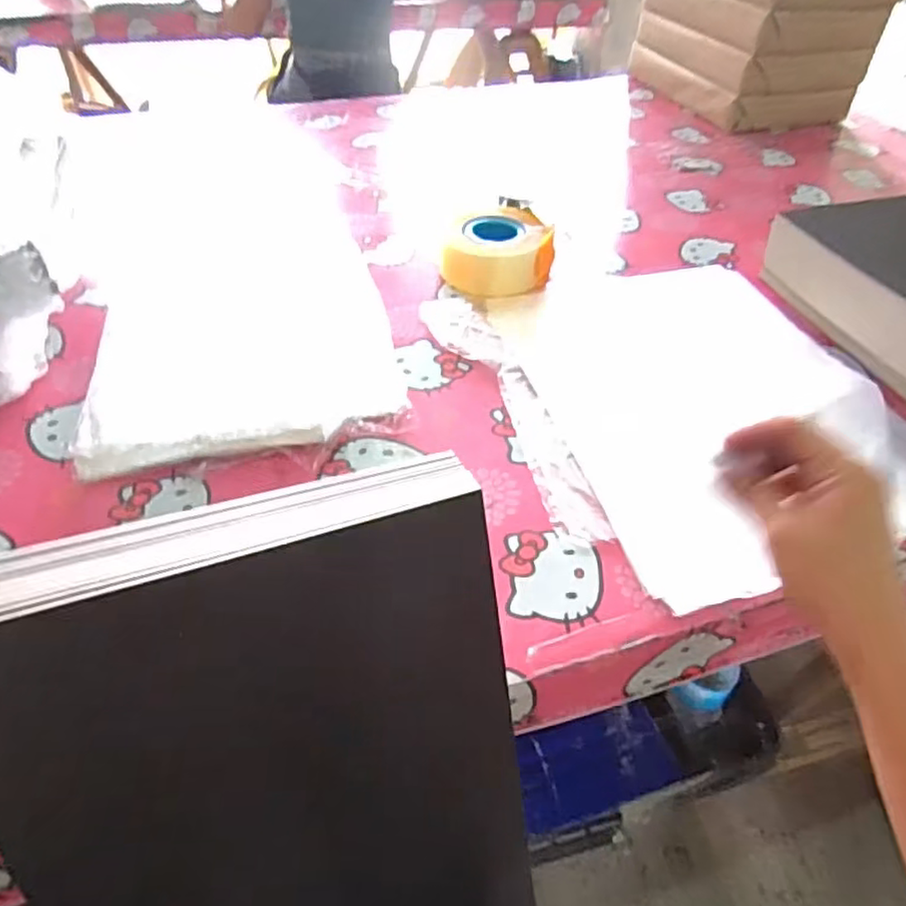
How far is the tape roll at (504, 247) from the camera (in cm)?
77.8
